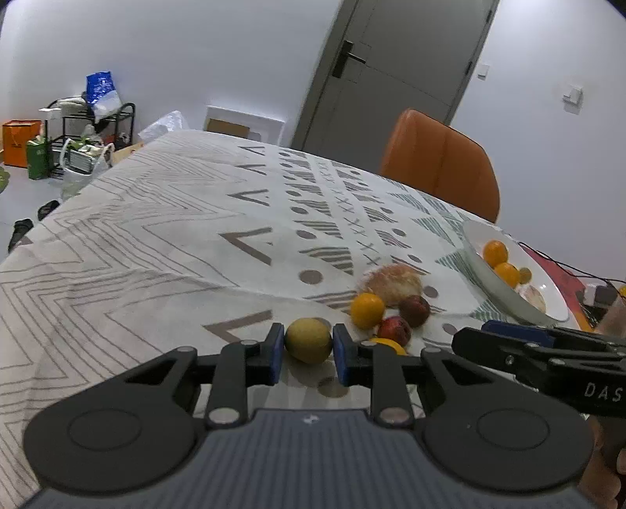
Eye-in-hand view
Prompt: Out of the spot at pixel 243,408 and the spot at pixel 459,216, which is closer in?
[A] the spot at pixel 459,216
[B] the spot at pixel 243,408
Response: [B]

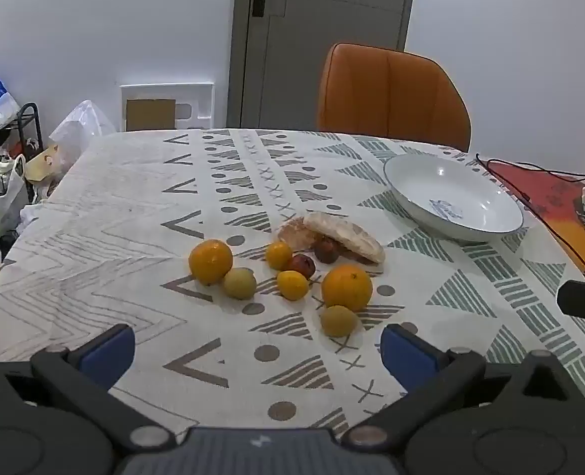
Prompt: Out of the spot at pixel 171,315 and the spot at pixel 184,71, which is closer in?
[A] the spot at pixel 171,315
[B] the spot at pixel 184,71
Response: [A]

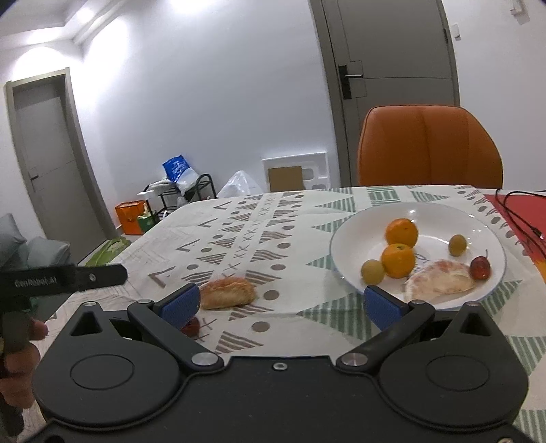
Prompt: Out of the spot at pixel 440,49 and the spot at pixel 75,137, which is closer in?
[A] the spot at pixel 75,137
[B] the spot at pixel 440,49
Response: [B]

